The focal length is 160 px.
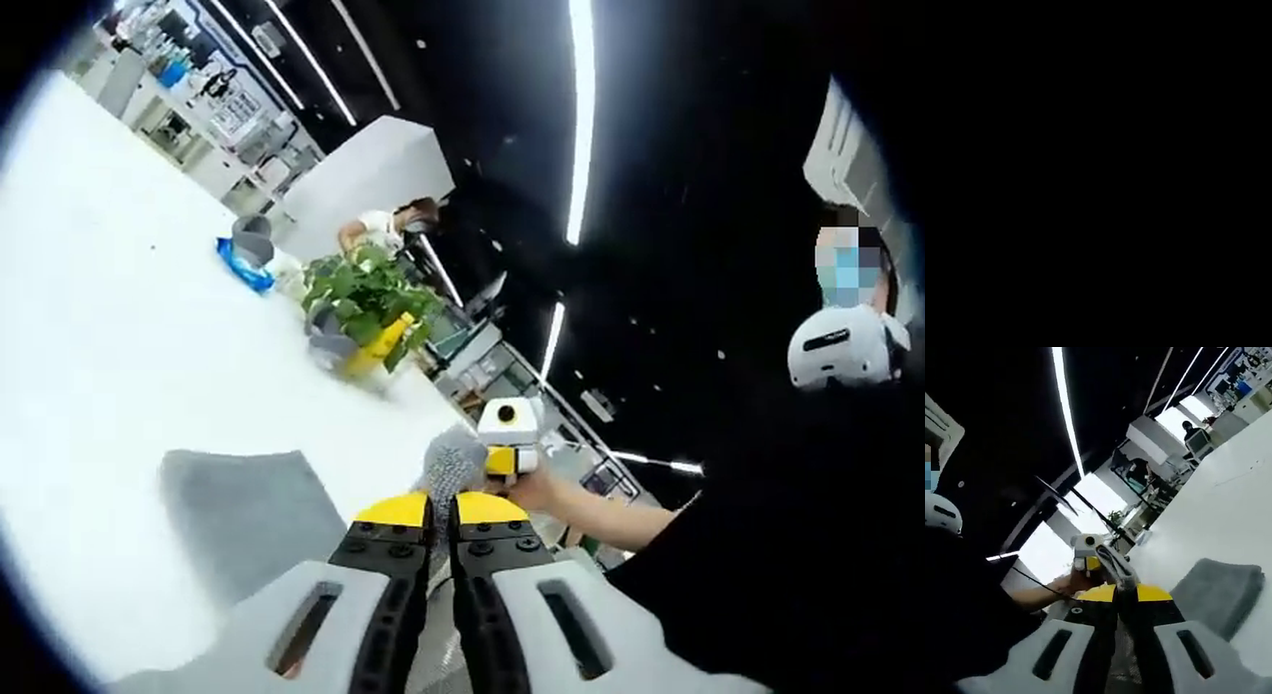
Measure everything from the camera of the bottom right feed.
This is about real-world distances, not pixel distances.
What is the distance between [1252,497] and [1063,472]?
443.3 cm

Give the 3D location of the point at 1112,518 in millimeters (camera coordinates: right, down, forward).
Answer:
(318, -51, 3532)

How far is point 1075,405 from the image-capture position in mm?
2297

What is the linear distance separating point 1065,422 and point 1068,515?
10.387 ft

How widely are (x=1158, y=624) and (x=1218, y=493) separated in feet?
1.821

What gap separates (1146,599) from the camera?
86 mm

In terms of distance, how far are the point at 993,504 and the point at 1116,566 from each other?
12.034 ft

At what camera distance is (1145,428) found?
3.951 meters

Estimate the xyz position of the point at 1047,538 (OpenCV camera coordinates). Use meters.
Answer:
(-1.679, 0.581, 4.911)

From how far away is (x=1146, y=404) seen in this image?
364.9 cm

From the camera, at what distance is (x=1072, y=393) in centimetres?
198.3

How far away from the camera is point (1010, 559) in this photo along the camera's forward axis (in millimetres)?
4846

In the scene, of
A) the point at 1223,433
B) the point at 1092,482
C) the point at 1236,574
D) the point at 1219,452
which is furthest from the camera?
the point at 1092,482

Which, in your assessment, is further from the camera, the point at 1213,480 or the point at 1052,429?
the point at 1052,429

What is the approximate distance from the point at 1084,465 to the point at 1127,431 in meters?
1.818

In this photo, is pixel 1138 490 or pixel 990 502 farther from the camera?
pixel 990 502

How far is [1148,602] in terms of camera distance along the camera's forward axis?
0.082 meters

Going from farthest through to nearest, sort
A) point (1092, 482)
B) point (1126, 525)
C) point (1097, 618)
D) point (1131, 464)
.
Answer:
1. point (1092, 482)
2. point (1126, 525)
3. point (1131, 464)
4. point (1097, 618)

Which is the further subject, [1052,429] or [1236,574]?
[1052,429]

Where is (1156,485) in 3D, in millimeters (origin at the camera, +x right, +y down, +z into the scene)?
(1016, -626, 2554)

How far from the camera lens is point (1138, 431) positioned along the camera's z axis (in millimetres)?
3992

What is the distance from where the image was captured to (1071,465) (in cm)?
426.6

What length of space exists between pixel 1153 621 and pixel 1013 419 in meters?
2.618
